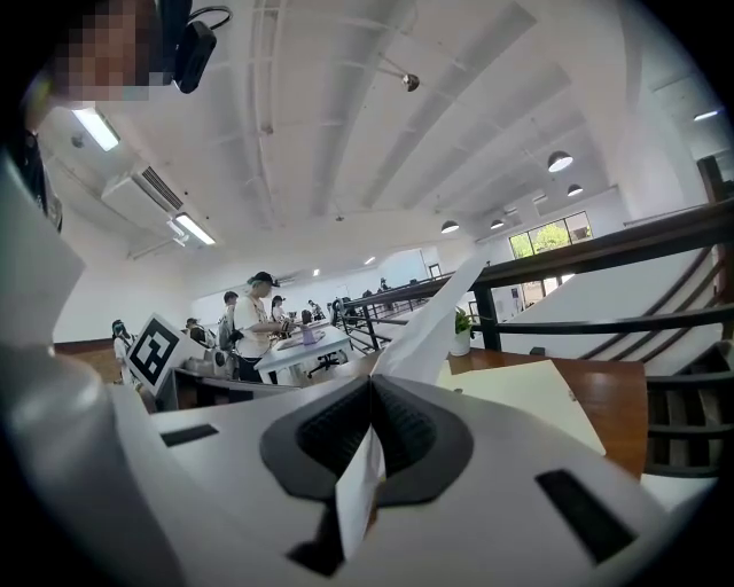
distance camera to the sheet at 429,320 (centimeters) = 12
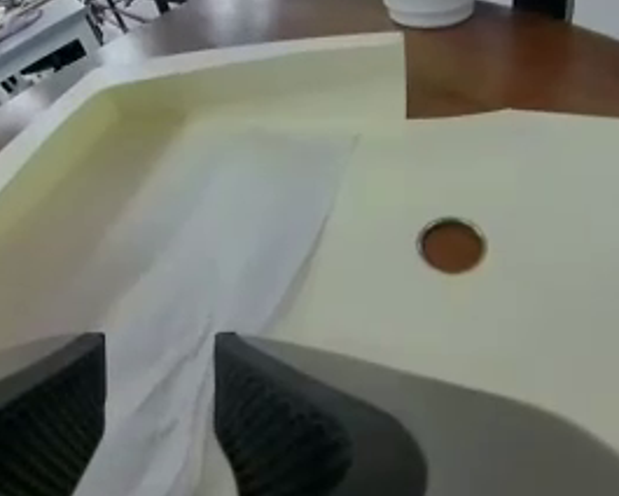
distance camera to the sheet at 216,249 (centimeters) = 17
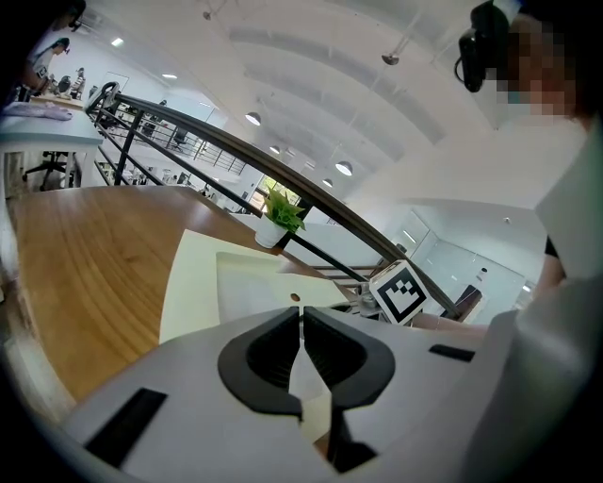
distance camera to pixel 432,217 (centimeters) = 270
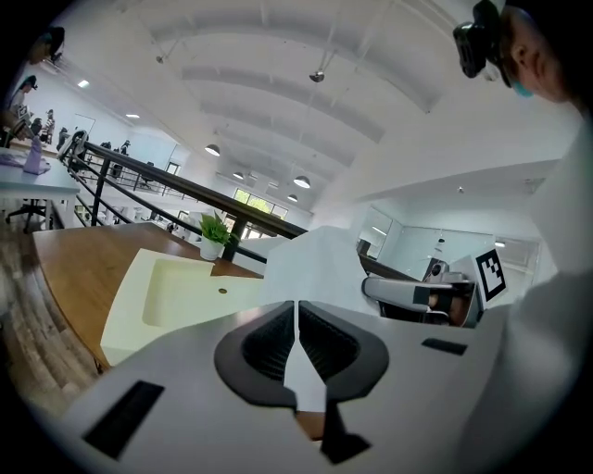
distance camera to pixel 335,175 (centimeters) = 464
